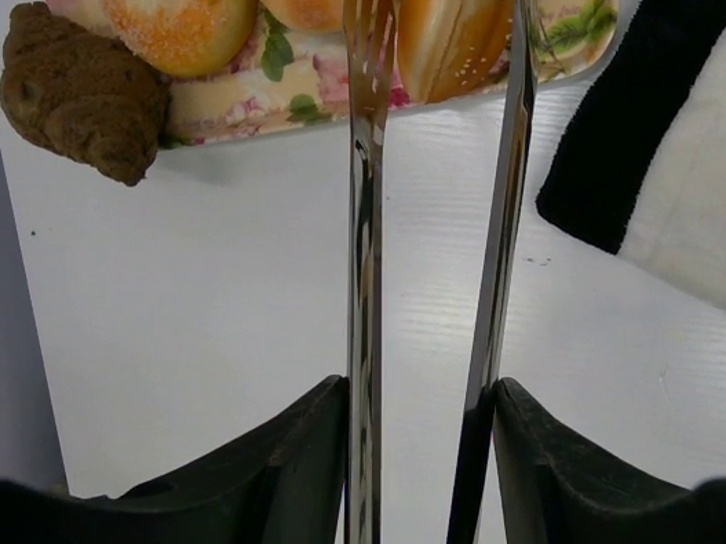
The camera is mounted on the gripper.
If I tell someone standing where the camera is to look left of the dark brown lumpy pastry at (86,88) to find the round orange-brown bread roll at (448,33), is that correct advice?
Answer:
No.
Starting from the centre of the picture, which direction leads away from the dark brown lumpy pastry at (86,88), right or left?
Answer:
Right.
